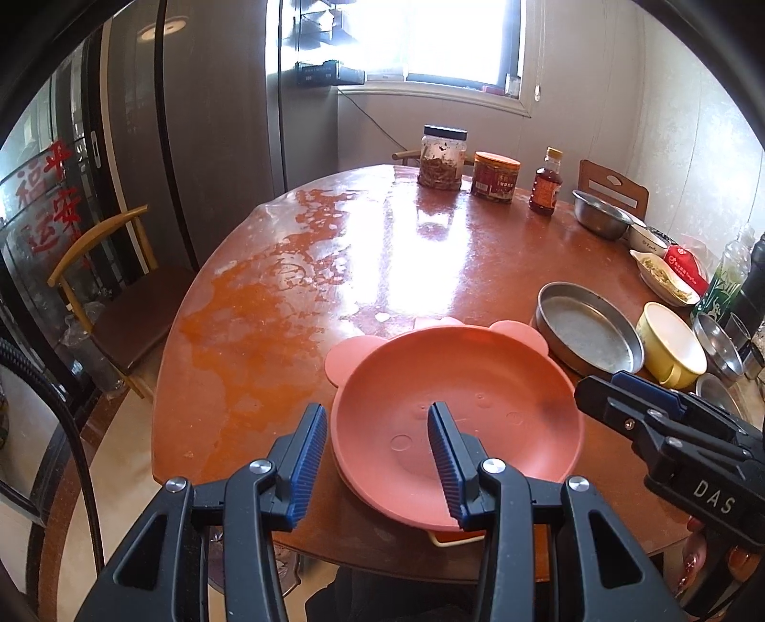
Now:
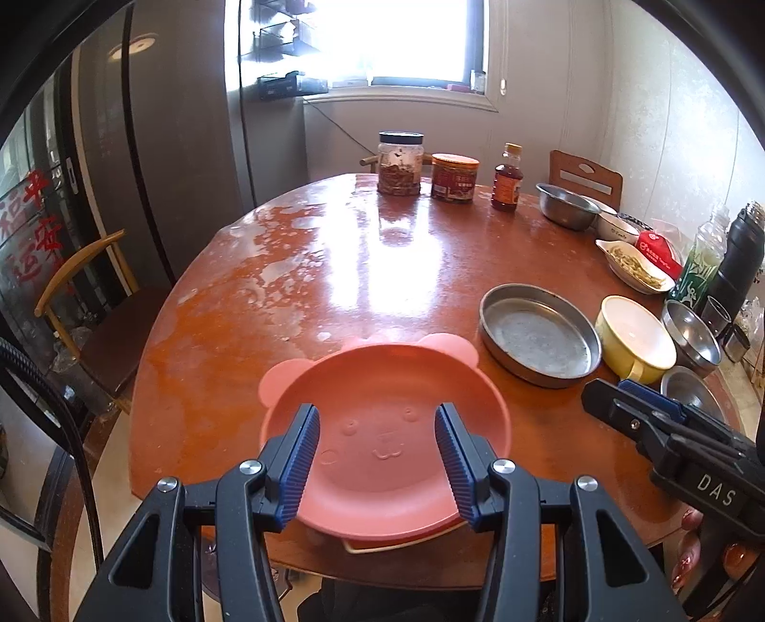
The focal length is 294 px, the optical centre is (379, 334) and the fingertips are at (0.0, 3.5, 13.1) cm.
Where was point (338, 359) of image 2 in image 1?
[411, 338]
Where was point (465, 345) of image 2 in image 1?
[535, 334]
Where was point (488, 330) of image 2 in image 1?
[548, 323]
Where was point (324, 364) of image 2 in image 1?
[397, 342]
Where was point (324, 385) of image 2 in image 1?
[393, 365]
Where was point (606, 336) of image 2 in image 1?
[649, 339]
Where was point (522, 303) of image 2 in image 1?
[570, 302]
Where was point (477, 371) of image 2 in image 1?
[550, 360]
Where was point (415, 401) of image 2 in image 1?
[486, 387]
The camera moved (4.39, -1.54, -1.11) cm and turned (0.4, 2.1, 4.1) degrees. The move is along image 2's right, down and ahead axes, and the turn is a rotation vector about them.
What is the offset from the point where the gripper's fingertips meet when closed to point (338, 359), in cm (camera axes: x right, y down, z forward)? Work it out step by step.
Match in image 1: (411, 338)
Lens distortion: small
With the camera's turn undone = (411, 338) rotated by (-0.4, -2.1, -4.1) degrees = (400, 338)
Shift in x = 400 - 338 = 62 px
Pixels from centre = 400 - 379 = 21 px
Depth = (focal length * move right - pixels from centre * move ahead) / shift = (294 * 4.39 - 21 * (-1.11)) / 62 = (1290.66 - (-23.31)) / 62 = 1313.97 / 62 = 21.2 cm
Right of the camera = (x - centre x) * depth / focal length = (338 - 379) * 21.2 / 294 = -3.0 cm
Down from the camera = (y - centre y) * depth / focal length = (359 - 334) * 21.2 / 294 = 1.8 cm
Offset = (right, down, depth) - fingertips = (-3.0, 1.8, 21.2) - (0.0, 3.5, 13.1) = (-3.0, -1.7, 8.1) cm
If I closed now, would that point be between the fingertips? no
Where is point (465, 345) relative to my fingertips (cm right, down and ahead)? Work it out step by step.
Match in image 1: (535, 334)
Lens distortion: too large to triangulate
Depth by eye ≈ 22.1 cm
Right of the camera ≈ 6.7 cm
Down from the camera ≈ 0.8 cm
Offset = (right, down, depth) - fingertips = (6.7, 0.8, 22.1) - (0.0, 3.5, 13.1) = (6.7, -2.7, 9.0) cm
If I closed now, would that point be between the fingertips? no
